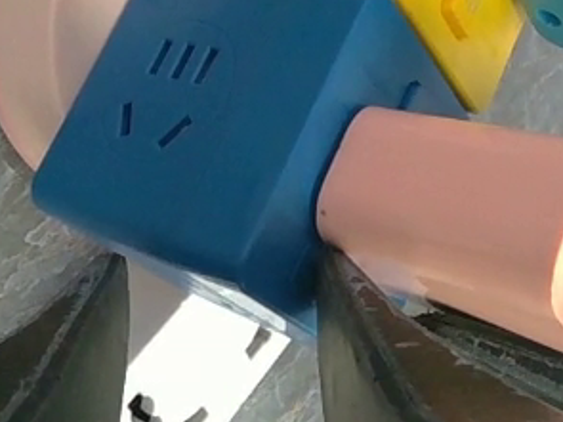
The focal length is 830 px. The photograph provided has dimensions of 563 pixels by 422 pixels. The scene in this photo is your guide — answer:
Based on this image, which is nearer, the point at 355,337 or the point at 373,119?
the point at 355,337

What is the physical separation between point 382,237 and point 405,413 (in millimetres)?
60

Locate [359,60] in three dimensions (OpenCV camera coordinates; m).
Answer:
(0.014, -0.027, 0.147)

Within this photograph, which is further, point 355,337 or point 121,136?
point 121,136

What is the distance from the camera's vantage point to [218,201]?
142 mm

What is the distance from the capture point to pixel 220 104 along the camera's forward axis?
0.493ft

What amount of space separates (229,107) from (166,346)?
0.084 meters

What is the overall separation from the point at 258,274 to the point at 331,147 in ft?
0.085

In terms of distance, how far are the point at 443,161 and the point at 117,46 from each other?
73mm

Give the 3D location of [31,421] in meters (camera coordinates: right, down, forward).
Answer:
(-0.024, 0.020, 0.078)

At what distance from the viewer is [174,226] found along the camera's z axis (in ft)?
0.475

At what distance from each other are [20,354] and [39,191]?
7.4 cm

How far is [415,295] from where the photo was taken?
15.0 cm

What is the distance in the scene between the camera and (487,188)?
0.130 m

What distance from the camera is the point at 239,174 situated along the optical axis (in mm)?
142

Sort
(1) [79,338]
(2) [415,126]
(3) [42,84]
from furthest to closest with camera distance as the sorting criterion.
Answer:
1. (3) [42,84]
2. (2) [415,126]
3. (1) [79,338]

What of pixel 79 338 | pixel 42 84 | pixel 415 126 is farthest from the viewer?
pixel 42 84

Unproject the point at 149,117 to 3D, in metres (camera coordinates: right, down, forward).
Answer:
(-0.025, -0.018, 0.156)

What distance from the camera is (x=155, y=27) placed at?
0.165 m

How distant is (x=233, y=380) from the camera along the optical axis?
0.237 m

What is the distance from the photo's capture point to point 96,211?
0.155 metres

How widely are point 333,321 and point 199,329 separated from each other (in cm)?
10.6

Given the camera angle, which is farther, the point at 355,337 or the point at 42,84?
the point at 42,84
